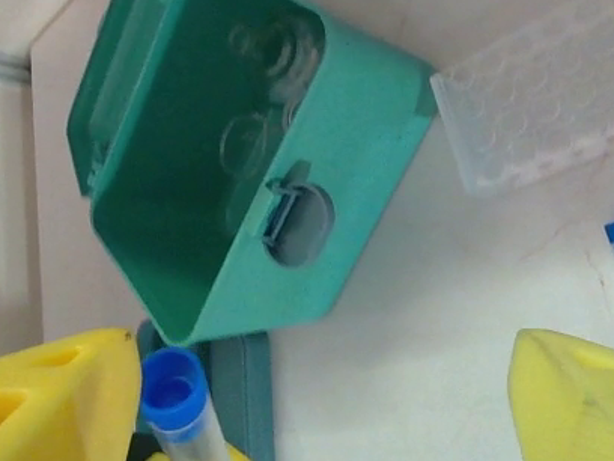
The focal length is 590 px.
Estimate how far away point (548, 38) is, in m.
0.345
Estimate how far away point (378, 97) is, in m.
0.338
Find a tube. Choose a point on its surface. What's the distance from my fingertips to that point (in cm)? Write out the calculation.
Where the fingertips would meet: at (326, 359), depth ≈ 9.4 cm
Tube: at (178, 412), depth ≈ 12.8 cm
Forward = object depth - fingertip depth = 12.8 - 9.4 = 3.4 cm
Right of the fingertips ≈ -3.2 cm
Down from the fingertips ≈ 2.4 cm
Total distance = sqrt(forward^2 + right^2 + down^2) = sqrt(3.4^2 + (-3.2)^2 + 2.4^2) = 5.2 cm
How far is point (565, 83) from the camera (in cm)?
33.5
